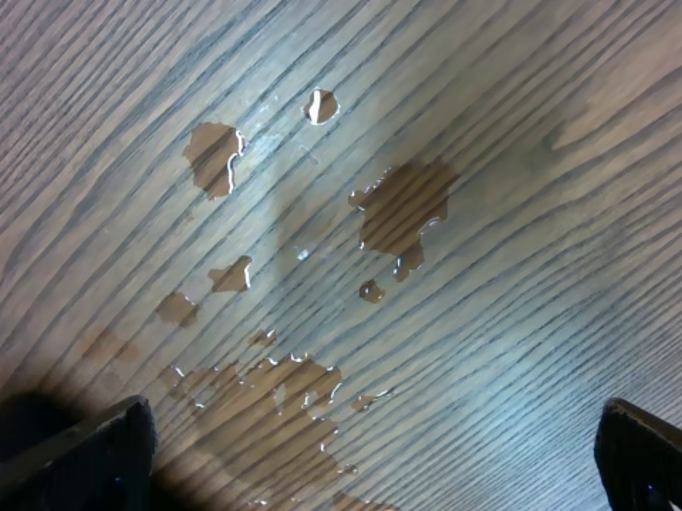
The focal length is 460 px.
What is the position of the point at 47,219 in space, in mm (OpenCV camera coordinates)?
(-125, -16, 206)

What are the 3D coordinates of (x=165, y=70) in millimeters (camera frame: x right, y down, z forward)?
(-68, -73, 185)

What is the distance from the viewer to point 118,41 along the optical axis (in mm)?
184

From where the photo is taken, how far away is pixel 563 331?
0.20m

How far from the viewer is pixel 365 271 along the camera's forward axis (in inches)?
7.95

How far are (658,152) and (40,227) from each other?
0.863 ft

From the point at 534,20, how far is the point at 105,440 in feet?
0.62

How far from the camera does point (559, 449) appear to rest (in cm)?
22.0

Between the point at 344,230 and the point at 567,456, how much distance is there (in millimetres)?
159

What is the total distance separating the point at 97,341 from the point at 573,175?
22.4 centimetres

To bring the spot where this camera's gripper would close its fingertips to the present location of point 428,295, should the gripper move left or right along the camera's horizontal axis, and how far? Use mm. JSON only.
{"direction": "right", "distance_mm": 32}

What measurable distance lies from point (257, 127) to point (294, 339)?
9.5 cm

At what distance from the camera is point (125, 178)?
0.20 m

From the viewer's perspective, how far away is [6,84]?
19.1 centimetres

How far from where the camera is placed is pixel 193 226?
0.20 meters

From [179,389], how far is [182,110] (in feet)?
0.42

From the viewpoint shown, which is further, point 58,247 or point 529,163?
point 58,247

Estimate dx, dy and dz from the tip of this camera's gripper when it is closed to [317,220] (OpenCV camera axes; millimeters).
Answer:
(-16, -49, 103)

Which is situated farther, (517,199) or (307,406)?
(307,406)

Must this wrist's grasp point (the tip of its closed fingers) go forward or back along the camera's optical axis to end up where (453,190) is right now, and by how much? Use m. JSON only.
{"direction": "forward", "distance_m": 0.095}

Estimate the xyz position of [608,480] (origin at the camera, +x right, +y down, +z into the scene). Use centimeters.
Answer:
(5.3, 4.5, 8.8)

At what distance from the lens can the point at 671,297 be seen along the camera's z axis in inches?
7.69

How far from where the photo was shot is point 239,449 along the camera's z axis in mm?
232

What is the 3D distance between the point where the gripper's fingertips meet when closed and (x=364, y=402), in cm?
13.0
